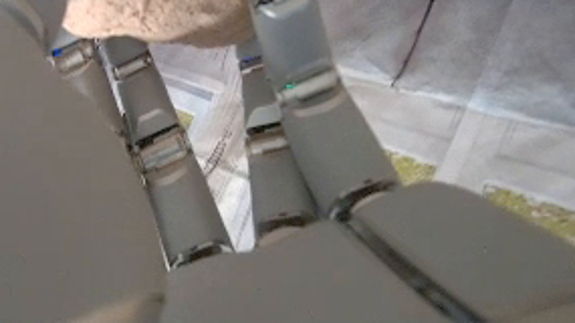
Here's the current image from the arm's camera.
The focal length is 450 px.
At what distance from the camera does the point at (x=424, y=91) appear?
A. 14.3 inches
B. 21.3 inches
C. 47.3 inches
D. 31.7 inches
B. 21.3 inches
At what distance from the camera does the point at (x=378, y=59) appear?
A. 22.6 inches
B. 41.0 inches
A. 22.6 inches
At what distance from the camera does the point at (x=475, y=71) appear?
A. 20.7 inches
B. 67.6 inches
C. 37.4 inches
A. 20.7 inches
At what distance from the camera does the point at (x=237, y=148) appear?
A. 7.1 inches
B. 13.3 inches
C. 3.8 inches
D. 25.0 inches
D. 25.0 inches
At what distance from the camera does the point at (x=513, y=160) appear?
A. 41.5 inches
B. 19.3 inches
B. 19.3 inches
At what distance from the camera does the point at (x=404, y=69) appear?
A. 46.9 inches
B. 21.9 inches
B. 21.9 inches
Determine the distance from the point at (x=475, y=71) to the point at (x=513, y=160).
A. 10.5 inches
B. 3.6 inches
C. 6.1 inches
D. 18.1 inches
B. 3.6 inches
